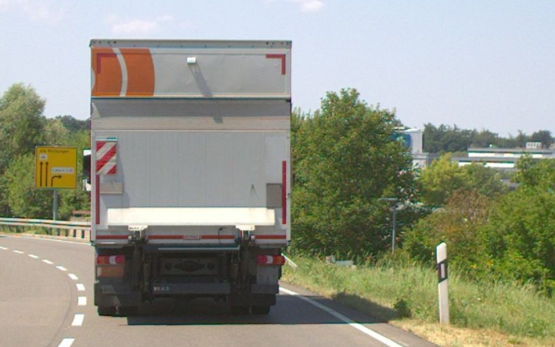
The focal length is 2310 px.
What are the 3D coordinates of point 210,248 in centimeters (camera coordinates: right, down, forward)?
(-93, 104, 3220)

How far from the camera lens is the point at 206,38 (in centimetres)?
2854

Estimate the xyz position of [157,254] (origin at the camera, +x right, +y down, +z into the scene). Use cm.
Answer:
(-149, 100, 2856)

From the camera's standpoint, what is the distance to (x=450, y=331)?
25.7 metres

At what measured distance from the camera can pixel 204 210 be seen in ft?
93.3

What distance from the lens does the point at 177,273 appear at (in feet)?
95.1

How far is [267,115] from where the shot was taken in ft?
93.6

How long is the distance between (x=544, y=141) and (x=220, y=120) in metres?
46.6

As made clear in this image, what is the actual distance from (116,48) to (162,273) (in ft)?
9.73

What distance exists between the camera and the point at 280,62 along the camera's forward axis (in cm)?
2858

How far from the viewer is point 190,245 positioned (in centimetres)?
3235

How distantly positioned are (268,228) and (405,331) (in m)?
3.41

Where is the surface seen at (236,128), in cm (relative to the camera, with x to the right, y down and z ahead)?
(-51, -56, 2851)

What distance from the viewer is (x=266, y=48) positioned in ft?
93.7

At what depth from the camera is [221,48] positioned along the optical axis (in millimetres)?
28527

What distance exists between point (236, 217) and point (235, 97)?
1.48 metres
